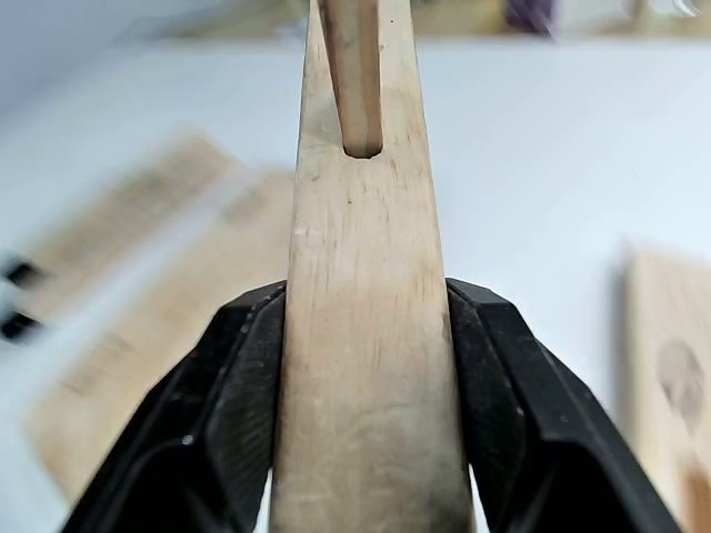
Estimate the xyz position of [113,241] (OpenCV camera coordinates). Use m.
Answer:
(-0.204, -0.030, 0.279)

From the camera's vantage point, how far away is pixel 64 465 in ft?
0.57

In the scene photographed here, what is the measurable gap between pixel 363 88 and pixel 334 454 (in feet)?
0.29

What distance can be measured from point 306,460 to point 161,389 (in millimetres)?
32

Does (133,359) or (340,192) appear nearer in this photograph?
(340,192)

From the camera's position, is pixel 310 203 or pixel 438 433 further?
pixel 310 203

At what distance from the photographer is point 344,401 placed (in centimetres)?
7.5

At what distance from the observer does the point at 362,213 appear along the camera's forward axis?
9.6 centimetres

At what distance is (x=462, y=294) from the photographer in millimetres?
81

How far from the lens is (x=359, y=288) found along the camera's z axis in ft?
0.28

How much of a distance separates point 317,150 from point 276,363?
67mm

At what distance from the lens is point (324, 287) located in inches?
3.40

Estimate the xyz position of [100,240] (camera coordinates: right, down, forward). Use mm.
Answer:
(-219, -32, 283)

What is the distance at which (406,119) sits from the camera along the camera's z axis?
0.11 m

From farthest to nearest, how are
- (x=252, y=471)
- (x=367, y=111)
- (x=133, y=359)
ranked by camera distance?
(x=133, y=359)
(x=367, y=111)
(x=252, y=471)

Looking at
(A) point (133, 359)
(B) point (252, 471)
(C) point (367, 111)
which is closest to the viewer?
(B) point (252, 471)

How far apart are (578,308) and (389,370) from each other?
0.447ft

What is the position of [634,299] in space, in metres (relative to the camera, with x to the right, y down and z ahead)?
(0.126, 0.010, 0.155)

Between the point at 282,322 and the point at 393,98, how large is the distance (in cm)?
8.7

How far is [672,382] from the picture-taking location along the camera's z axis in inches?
5.26

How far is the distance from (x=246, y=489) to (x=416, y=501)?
0.03m

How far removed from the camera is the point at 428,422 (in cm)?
7.2

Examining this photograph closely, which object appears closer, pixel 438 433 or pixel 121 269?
pixel 438 433
